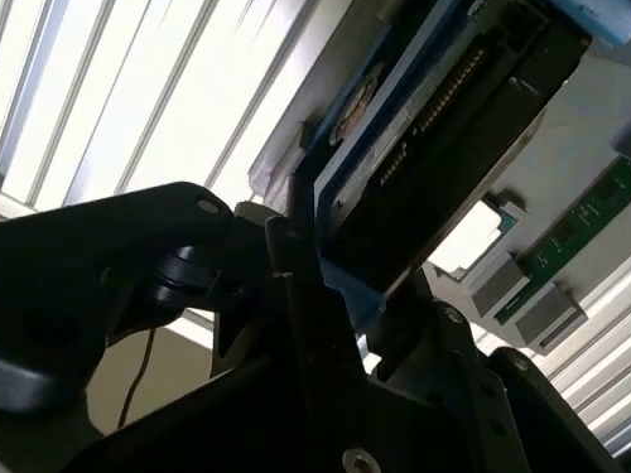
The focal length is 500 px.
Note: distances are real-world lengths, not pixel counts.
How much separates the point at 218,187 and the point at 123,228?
0.605ft

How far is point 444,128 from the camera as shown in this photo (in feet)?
0.348

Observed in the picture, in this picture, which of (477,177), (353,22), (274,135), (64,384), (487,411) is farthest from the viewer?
(274,135)

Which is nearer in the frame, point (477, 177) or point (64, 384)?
point (64, 384)

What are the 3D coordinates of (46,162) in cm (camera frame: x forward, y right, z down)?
(27.0, -14.5, -4.0)

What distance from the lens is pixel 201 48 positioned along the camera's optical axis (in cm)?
24.0

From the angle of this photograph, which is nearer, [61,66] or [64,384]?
[64,384]

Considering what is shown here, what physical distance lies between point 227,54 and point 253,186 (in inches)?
2.59

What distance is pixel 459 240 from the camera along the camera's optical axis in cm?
26.0

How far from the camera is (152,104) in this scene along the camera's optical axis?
0.253 m

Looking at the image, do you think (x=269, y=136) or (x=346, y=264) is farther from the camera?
(x=269, y=136)

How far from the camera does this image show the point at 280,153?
256 millimetres

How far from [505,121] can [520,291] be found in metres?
0.187

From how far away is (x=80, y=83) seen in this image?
25.0cm

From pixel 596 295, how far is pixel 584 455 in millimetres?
248

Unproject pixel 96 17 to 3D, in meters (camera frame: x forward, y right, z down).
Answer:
(0.235, -0.102, -0.102)

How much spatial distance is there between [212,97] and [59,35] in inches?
2.99

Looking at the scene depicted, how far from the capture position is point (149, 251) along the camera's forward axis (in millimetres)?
95

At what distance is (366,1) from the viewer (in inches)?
8.86

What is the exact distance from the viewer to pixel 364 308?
120 mm

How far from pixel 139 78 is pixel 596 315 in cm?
29.9

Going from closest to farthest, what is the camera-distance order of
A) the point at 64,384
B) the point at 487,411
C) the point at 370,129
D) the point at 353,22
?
1. the point at 64,384
2. the point at 487,411
3. the point at 370,129
4. the point at 353,22

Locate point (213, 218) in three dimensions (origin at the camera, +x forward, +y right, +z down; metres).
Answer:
(0.106, -0.021, -0.004)
